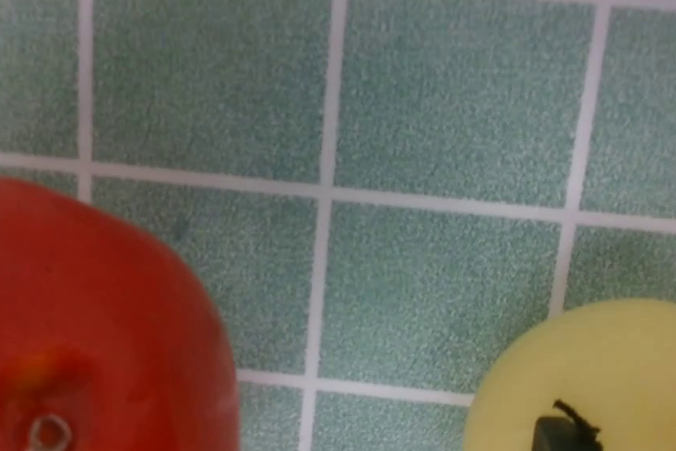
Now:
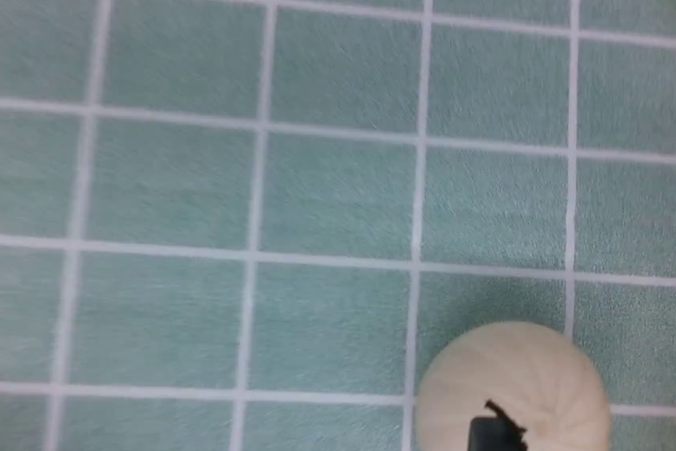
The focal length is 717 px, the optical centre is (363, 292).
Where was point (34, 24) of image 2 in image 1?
out of view
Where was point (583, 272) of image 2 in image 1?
out of view
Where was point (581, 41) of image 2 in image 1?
out of view
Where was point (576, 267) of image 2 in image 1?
out of view
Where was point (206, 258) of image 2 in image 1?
out of view
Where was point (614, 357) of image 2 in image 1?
out of view
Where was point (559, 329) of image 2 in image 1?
out of view
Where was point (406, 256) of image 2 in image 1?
out of view
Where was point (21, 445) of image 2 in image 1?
[297, 55]
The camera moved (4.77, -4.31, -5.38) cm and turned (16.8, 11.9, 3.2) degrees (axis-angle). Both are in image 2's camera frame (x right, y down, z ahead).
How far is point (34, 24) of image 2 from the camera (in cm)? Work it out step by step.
Same point in image 1: out of view, so can't triangulate
Depth ≈ 20.8 cm
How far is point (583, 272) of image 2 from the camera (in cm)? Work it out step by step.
Same point in image 1: out of view, so can't triangulate
Depth ≈ 22.0 cm
